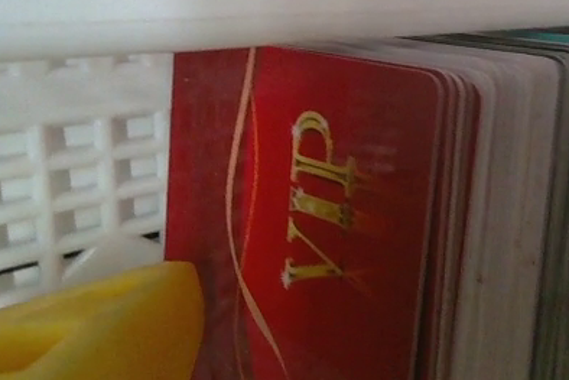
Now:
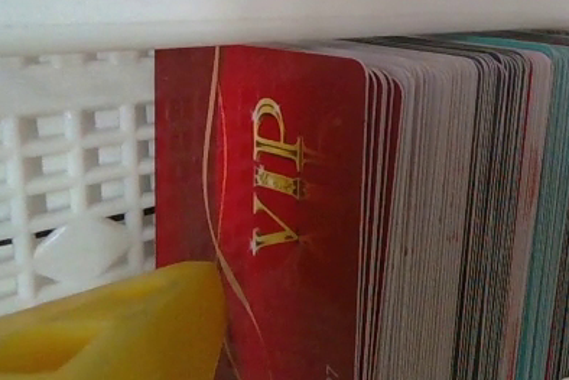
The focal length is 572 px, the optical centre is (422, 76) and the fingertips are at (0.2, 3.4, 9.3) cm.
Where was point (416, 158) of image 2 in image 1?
[494, 173]
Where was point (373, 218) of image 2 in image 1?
[447, 244]
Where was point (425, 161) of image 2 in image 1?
[503, 176]
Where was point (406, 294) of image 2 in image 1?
[481, 327]
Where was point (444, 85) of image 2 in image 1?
[524, 89]
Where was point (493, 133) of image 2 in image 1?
out of view
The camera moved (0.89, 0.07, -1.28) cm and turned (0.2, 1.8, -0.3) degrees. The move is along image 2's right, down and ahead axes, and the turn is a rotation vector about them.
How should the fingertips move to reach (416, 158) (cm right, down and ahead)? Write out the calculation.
Match in image 1: (494, 173)
Lens distortion: small
With the camera's turn undone = (494, 173) rotated by (-0.2, -1.8, 0.3) degrees = (475, 175)
Disparity in x = 475 - 416 = 59 px
Pixels from centre = 475 - 422 = 53 px
Depth = (focal length * move right - pixels from centre * move ahead) / disparity = (572 * 0.89 - 53 * (-1.28)) / 59 = (509.08 - (-67.84)) / 59 = 576.92 / 59 = 9.8 cm
Right of the camera = (x - centre x) * depth / focal length = (416 - 422) * 9.8 / 572 = -0.1 cm
Down from the camera = (y - centre y) * depth / focal length = (158 - 76) * 9.8 / 572 = 1.4 cm
From the fingertips = (right, down, depth) - fingertips = (-0.1, 1.4, 9.8) - (0.2, 3.4, 9.3) = (-0.3, -2.0, 0.5) cm
Between the fingers? maybe
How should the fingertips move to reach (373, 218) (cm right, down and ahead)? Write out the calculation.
Match in image 1: (447, 244)
Lens distortion: small
With the camera's turn undone = (447, 244) rotated by (-0.2, -1.8, 0.3) degrees = (428, 246)
Disparity in x = 428 - 373 = 55 px
Pixels from centre = 428 - 422 = 6 px
Depth = (focal length * move right - pixels from centre * move ahead) / disparity = (572 * 0.89 - 6 * (-1.28)) / 55 = (509.08 - (-7.68)) / 55 = 516.76 / 55 = 9.4 cm
Right of the camera = (x - centre x) * depth / focal length = (373 - 422) * 9.4 / 572 = -0.8 cm
Down from the camera = (y - centre y) * depth / focal length = (218 - 76) * 9.4 / 572 = 2.3 cm
From the fingertips = (right, down, depth) - fingertips = (-0.8, 2.3, 9.4) - (0.2, 3.4, 9.3) = (-1.0, -1.1, 0.1) cm
Between the fingers? maybe
